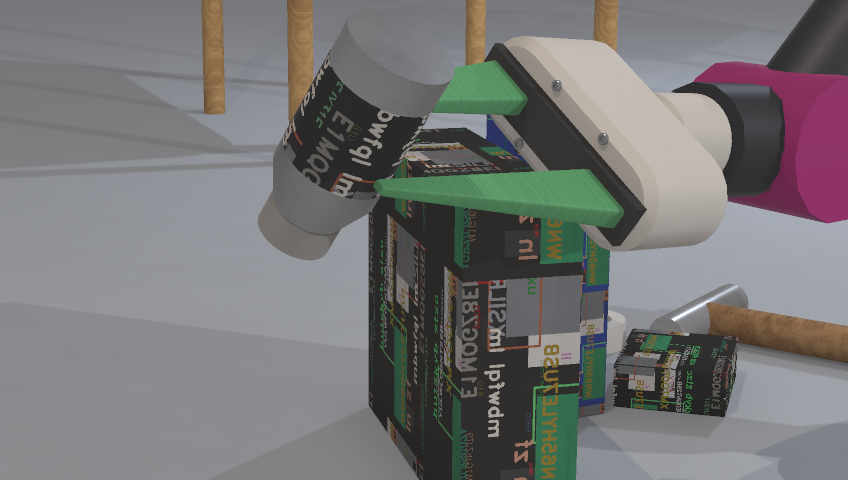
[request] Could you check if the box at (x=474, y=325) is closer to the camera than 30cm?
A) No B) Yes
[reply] A) No
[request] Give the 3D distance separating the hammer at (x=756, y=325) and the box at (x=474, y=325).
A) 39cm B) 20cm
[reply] A) 39cm
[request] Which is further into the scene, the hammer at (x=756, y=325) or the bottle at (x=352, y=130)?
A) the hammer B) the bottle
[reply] A) the hammer
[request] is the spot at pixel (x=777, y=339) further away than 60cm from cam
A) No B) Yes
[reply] B) Yes
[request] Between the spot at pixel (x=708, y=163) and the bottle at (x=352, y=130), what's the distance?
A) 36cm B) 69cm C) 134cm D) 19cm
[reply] D) 19cm
